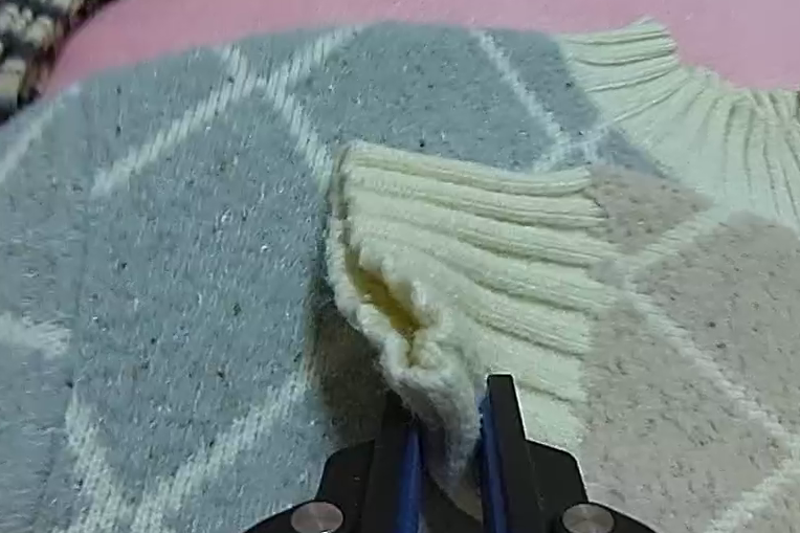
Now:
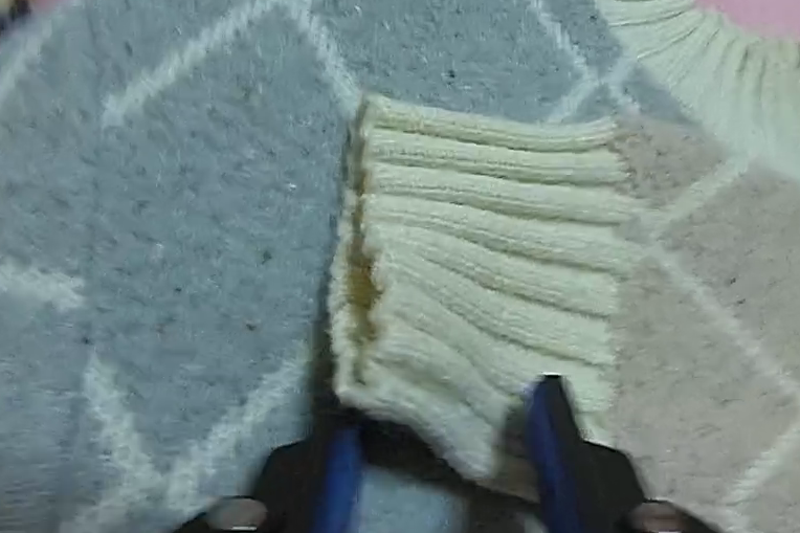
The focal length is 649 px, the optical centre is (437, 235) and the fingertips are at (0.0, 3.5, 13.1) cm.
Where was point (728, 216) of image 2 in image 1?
[707, 262]
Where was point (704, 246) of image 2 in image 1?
[680, 291]
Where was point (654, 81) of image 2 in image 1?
[632, 142]
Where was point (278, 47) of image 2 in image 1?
[253, 125]
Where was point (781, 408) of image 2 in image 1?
[767, 451]
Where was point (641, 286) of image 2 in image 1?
[613, 327]
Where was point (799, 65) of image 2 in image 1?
[793, 116]
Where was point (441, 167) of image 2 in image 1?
[420, 200]
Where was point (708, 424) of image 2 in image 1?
[683, 464]
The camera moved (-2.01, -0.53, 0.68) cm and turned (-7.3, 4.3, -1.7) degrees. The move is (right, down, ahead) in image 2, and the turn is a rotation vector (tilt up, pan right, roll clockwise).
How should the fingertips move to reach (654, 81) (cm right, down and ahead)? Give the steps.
In image 1: (632, 142)
Lens distortion: too large to triangulate
Depth by eye ≈ 19.2 cm
Right of the camera ≈ 6.8 cm
Down from the camera ≈ -4.9 cm
Offset = (right, down, depth) - fingertips = (6.8, -4.9, 19.2) - (0.0, 3.5, 13.1) = (6.8, -8.4, 6.1) cm
Would the fingertips close on that exact spot? no
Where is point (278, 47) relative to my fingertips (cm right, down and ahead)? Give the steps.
In image 1: (253, 125)
Lens distortion: small
Without the rotation = (253, 125) rotated by (7.3, -4.3, 1.7) degrees = (197, 27)
Parallax in x = 197 - 278 = -81 px
Pixels from centre = 197 - 437 = -240 px
Depth = (focal length · move right - pixels from centre · move ahead) / parallax = (649 · (-2.01) - (-240) · 0.68) / (-81) = (-1304.49 - (-163.2)) / (-81) = -1141.29 / (-81) = 14.1 cm
Right of the camera ≈ -3.7 cm
Down from the camera ≈ -4.3 cm
Offset = (right, down, depth) - fingertips = (-3.7, -4.3, 14.1) - (0.0, 3.5, 13.1) = (-3.7, -7.8, 1.0) cm
Would the fingertips close on that exact spot? no
